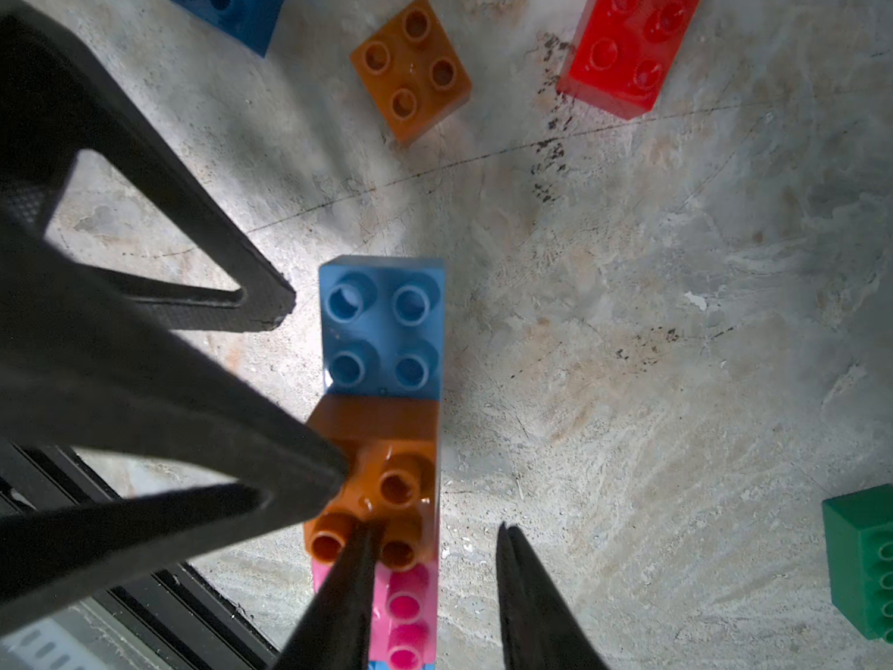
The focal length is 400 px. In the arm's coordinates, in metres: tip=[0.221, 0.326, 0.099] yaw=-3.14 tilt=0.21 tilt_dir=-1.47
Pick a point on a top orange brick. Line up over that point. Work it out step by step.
Top orange brick: pixel (389, 456)
Going straight down, the gripper lands at: (426, 550)
Error right in the picture ≈ -0.008 m
Error up in the picture ≈ 0.025 m
Picture right, in the arm's axes = (cos(yaw), sin(yaw)) = (cos(-3.14), sin(-3.14)) = (-1.000, -0.002)
Picture up, in the arm's axes = (-sin(yaw), cos(yaw)) = (0.002, -1.000)
Move = error right × picture right + error up × picture up = -0.008 × (-1.000, -0.002) + 0.025 × (0.002, -1.000) = (0.008, -0.025) m
Target = tip + move = (0.221, 0.326) + (0.008, -0.025) = (0.229, 0.301) m
Distance to move = √(0.008² + (-0.025)²) = 0.026 m
Lined up before the move (within 0.02 m)? 0.026 ≥ 0.02, so no
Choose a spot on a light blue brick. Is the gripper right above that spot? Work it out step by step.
Light blue brick: pixel (381, 326)
Going straight down, the gripper lands at: (426, 550)
Error right in the picture ≈ -0.012 m
Error up in the picture ≈ 0.047 m
Picture right, in the arm's axes = (cos(yaw), sin(yaw)) = (cos(-3.14), sin(-3.14)) = (-1.000, -0.002)
Picture up, in the arm's axes = (-sin(yaw), cos(yaw)) = (0.002, -1.000)
Move = error right × picture right + error up × picture up = -0.012 × (-1.000, -0.002) + 0.047 × (0.002, -1.000) = (0.012, -0.047) m
Target = tip + move = (0.221, 0.326) + (0.012, -0.047) = (0.233, 0.279) m
Distance to move = √(0.012² + (-0.047)²) = 0.049 m
Lined up (within 0.02 m)? 0.049 ≥ 0.02, so no
